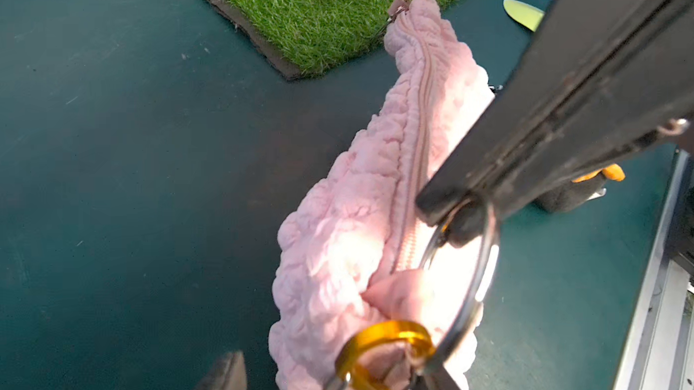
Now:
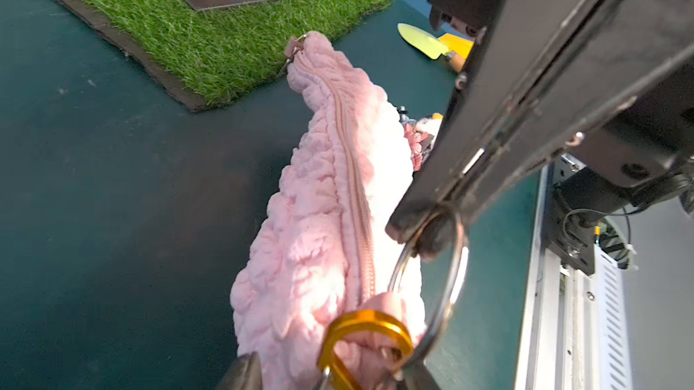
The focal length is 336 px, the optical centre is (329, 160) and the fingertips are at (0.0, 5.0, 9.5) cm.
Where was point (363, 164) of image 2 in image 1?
[436, 137]
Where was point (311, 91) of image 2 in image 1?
[404, 53]
